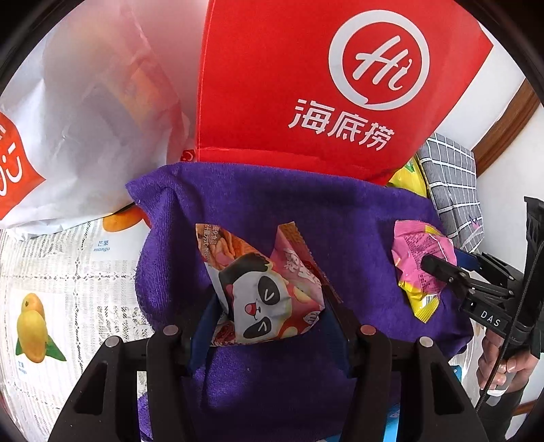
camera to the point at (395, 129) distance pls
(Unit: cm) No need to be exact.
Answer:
14 centimeters
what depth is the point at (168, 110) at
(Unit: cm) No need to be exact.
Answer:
13 centimeters
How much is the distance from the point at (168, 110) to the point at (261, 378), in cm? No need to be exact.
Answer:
21 centimeters
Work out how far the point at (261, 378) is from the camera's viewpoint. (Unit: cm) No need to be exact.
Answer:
12 centimeters
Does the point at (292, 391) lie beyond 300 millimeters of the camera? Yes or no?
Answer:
No
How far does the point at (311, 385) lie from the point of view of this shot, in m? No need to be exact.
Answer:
0.13 meters
